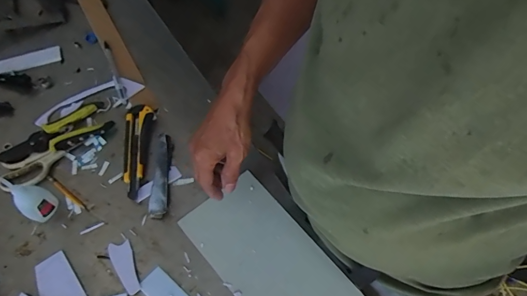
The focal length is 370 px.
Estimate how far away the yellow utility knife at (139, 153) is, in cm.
58.8
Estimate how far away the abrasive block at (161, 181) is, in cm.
57.1
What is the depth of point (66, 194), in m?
0.56
